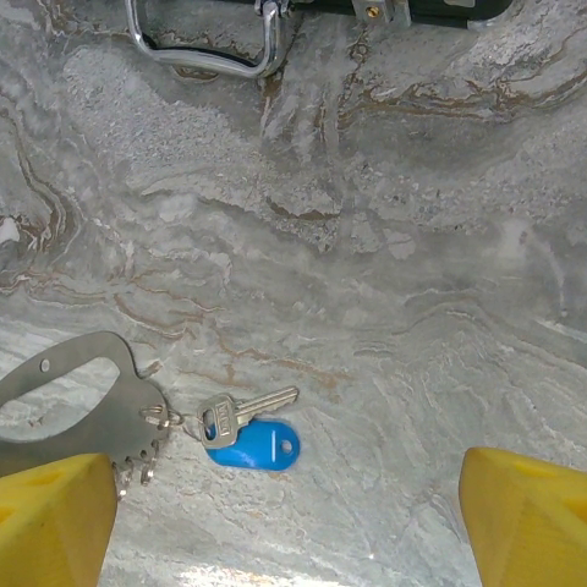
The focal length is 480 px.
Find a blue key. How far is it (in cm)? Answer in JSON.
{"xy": [265, 445], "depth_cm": 21.9}
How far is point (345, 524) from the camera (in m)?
0.204
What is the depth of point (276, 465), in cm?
21.7
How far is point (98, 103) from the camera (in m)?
0.301
